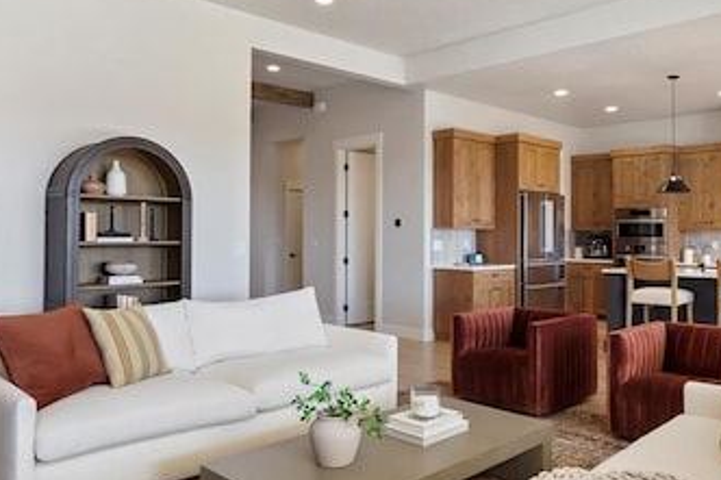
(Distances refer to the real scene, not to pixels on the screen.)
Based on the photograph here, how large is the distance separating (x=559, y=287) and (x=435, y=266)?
1992mm

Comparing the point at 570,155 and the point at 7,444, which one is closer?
the point at 7,444

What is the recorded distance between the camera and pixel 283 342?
4.14 meters

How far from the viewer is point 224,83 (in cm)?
541

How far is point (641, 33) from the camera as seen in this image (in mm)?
4778

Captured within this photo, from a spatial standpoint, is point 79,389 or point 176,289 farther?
point 176,289

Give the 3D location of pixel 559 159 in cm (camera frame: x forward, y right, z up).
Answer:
(831, 276, 112)

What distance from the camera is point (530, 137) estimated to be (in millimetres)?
7579

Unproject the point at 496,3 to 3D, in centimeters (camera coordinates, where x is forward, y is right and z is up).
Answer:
(499, 114, 197)

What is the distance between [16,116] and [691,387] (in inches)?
177

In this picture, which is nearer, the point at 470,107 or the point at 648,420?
the point at 648,420

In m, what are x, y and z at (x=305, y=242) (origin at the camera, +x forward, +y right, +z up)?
(8.45, -0.72, -0.02)

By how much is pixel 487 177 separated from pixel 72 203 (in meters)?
4.78

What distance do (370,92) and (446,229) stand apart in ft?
6.30

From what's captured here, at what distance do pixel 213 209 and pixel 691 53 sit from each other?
4.49 m

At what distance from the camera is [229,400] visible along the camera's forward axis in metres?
3.23

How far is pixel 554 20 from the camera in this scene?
5298 millimetres

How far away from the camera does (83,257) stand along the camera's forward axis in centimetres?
477

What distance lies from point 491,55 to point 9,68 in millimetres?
3986

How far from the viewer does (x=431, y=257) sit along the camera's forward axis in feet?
23.4

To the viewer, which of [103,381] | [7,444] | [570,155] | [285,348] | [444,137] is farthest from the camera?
[570,155]

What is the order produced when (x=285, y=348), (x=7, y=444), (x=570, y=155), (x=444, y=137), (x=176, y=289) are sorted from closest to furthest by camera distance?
(x=7, y=444), (x=285, y=348), (x=176, y=289), (x=444, y=137), (x=570, y=155)

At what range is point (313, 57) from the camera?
597cm
